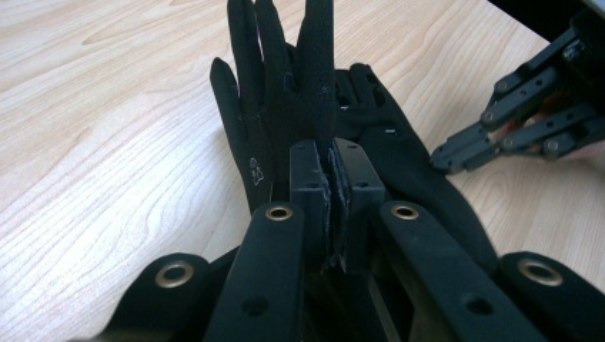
(1) Is the point at (102, 143) more in the foreground than the point at (176, 73)? Return JSON.
Solution: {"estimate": true}
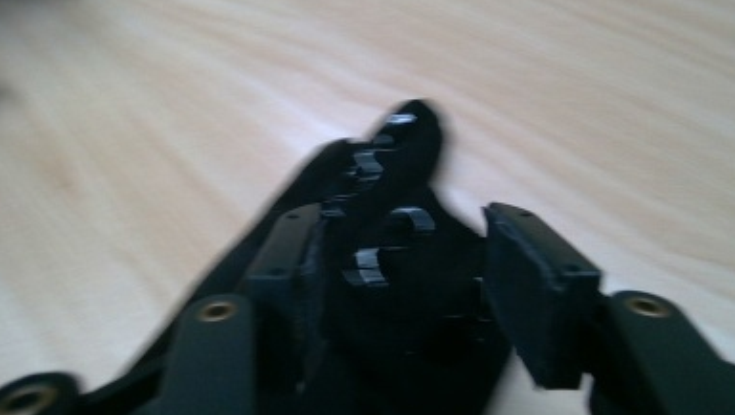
(2) Is the point at (557, 414) more in the foreground than the point at (190, 255)? Return JSON.
Solution: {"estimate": true}
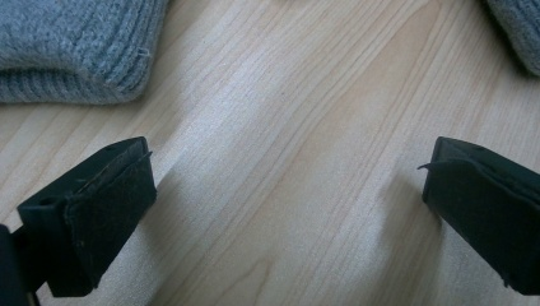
(3) Is the point at (4, 217) more in the foreground than the point at (198, 32)? Return JSON.
Solution: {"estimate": true}
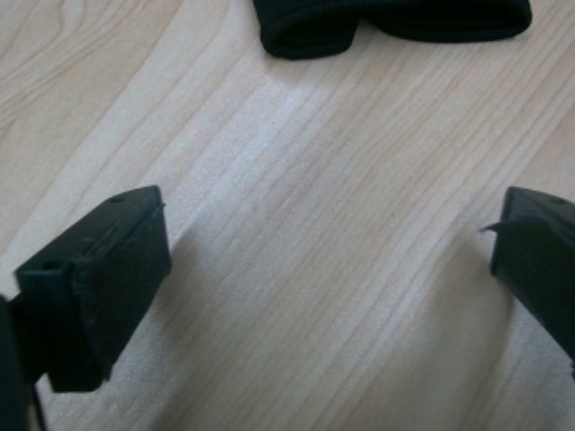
(4) Is the point at (453, 338) more in the foreground than the point at (435, 35)? Return JSON.
Solution: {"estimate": true}
